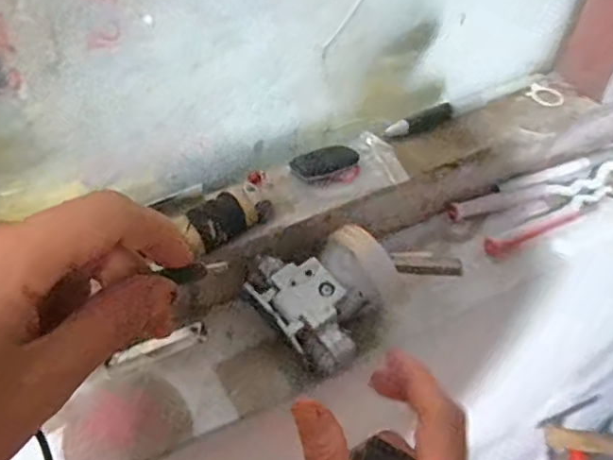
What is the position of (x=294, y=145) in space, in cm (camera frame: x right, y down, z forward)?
(-0.8, -5.2, 36.2)

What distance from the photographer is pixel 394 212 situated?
0.378m

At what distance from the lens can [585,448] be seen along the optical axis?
734mm

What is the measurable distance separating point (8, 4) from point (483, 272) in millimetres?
298

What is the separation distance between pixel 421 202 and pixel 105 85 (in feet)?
0.703

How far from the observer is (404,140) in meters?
0.389

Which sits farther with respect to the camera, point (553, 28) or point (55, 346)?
point (553, 28)

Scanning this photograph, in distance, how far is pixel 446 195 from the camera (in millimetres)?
400

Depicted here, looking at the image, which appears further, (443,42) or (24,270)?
(443,42)

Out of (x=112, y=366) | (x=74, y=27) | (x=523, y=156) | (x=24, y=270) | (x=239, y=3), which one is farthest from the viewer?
(x=523, y=156)

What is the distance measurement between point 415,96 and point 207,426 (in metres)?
0.243

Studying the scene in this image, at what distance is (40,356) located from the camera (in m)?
0.173

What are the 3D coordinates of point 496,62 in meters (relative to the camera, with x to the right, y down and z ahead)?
(0.132, -0.116, 0.409)

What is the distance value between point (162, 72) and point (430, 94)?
0.189m

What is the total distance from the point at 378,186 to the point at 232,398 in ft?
0.494

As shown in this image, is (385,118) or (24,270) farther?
(385,118)

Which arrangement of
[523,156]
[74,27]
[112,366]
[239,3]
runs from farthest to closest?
[523,156], [112,366], [239,3], [74,27]

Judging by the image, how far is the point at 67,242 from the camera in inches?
6.78

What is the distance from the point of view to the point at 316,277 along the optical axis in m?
0.313

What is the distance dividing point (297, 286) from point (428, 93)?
17.0 cm

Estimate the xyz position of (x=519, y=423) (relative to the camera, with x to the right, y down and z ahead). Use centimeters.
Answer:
(26.2, 23.7, 71.4)

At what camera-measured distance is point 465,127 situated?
0.401 metres

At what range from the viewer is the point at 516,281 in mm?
377
